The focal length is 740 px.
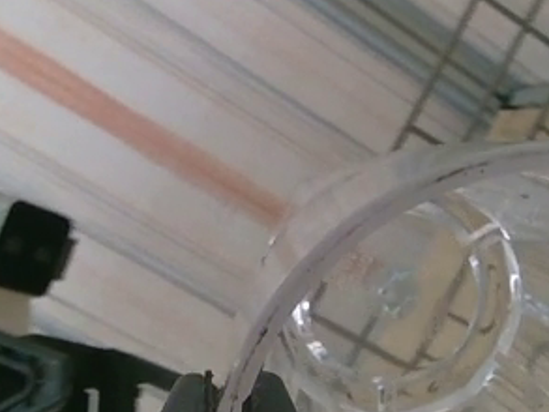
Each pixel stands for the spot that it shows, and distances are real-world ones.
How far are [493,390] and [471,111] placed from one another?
0.744 meters

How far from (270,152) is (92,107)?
0.200 m

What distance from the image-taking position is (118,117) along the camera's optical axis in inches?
30.13

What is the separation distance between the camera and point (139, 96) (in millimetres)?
769

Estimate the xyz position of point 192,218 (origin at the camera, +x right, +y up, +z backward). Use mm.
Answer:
(-90, -13, -799)

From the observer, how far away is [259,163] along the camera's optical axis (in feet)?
2.679

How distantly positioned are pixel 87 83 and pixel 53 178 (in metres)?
0.105

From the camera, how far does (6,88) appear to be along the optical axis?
0.727m

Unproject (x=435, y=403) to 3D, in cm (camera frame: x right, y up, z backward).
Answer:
(3.6, -4.4, -17.1)

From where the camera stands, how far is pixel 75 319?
30.35 inches

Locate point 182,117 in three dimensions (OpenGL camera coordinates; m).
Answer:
(-0.099, 0.096, -0.786)

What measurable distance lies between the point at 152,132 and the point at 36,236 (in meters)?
0.449

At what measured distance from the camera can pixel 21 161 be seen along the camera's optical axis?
739 millimetres

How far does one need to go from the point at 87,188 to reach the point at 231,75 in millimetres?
197

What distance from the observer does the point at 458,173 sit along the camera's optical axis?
10.1 centimetres

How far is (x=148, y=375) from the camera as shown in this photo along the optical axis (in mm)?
351

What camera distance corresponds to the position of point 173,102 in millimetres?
781
